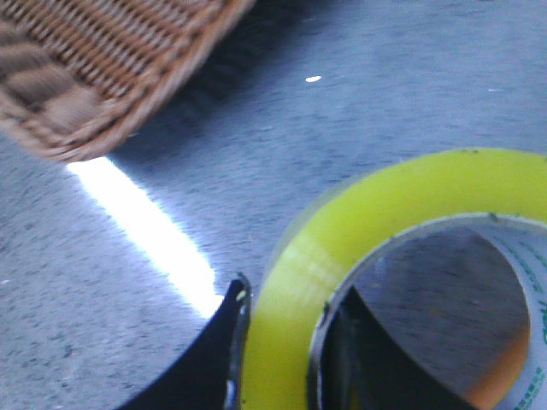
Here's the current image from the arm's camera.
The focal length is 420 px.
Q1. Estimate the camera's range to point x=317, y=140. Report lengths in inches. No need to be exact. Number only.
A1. 10

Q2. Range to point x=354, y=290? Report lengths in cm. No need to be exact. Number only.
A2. 10

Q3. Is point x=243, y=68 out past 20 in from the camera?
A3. no

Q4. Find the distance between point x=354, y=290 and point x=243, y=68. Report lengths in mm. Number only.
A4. 194

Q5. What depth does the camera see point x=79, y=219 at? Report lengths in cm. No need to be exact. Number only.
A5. 26

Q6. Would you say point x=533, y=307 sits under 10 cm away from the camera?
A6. no

